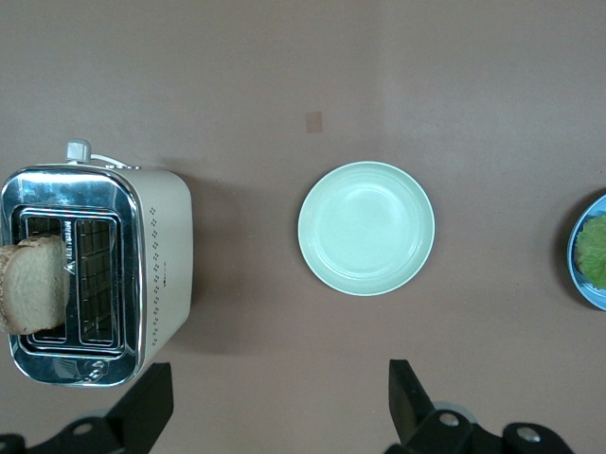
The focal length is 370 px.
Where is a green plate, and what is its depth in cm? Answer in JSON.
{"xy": [366, 228], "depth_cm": 55.3}
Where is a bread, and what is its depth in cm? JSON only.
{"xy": [37, 285], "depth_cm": 37.9}
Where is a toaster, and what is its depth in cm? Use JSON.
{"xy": [96, 274], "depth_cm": 42.4}
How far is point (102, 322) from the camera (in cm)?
42.6
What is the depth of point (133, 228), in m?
0.383
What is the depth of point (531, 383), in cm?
59.0
